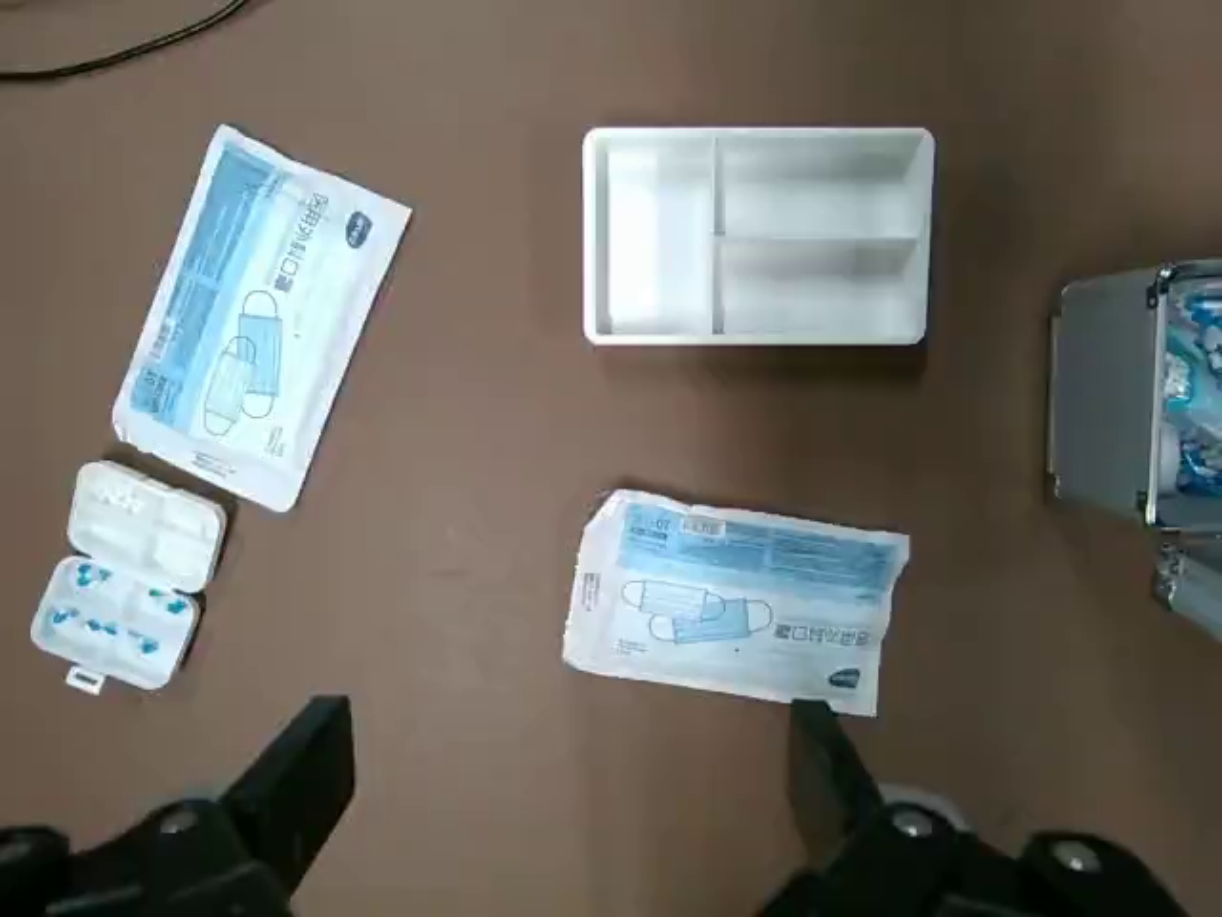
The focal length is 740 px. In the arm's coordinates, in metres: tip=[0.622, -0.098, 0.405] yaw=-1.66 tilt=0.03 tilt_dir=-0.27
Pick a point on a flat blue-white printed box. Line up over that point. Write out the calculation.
Flat blue-white printed box: at (739, 600)
Where the gripper would land: (609, 482)
Error right in the image ~ 0.096 m
Error up in the image ~ -0.087 m
Image right, in the arm's axes = (cos(yaw), sin(yaw)) = (cos(-1.66), sin(-1.66)) = (-0.089, -0.996)
Image up, in the arm's axes = (-sin(yaw), cos(yaw)) = (0.996, -0.089)
Move = error right * image right + error up * image up = 0.096 * (-0.089, -0.996) + (-0.087) * (0.996, -0.089) = (-0.095, -0.088) m
Target = tip + move = (0.622, -0.098) + (-0.095, -0.088) = (0.527, -0.186) m
Length of the move = sqrt((-0.095)**2 + (-0.088)**2) = 0.129 m
Lined up before the move (within 0.02 m)? 0.129 >= 0.02, so no
